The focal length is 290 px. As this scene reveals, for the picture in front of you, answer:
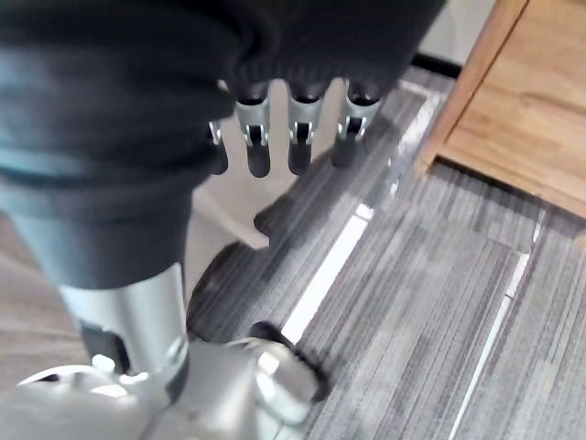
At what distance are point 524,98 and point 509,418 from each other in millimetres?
560

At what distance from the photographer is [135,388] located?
0.092 metres

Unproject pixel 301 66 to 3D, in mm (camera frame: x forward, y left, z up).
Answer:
(68, -5, 40)

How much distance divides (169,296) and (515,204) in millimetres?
850

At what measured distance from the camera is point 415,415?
533 mm

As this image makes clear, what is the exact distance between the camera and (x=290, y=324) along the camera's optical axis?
0.607 m

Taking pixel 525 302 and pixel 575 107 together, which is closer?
pixel 575 107

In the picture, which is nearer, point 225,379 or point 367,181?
point 225,379

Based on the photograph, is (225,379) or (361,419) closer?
(225,379)

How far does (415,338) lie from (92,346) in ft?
2.044

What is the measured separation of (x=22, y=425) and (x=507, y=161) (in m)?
0.768

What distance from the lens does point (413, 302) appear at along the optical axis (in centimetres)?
61.0

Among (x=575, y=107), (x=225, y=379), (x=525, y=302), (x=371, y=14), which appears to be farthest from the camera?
(x=525, y=302)

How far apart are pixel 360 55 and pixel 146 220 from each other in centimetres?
6.3

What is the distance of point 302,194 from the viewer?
28.78 inches

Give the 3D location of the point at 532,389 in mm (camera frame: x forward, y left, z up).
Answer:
(536, -473, -289)

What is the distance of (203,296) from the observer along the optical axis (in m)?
0.643

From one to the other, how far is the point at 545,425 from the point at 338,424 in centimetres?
37.2

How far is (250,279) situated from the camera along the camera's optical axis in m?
0.653

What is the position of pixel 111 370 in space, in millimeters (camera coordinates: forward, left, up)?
(87, 50, -41)

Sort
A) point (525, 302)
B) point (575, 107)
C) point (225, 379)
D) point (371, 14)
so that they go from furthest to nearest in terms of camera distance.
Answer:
point (525, 302) → point (575, 107) → point (225, 379) → point (371, 14)

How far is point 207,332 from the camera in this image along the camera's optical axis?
2.007 ft

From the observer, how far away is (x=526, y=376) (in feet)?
1.786
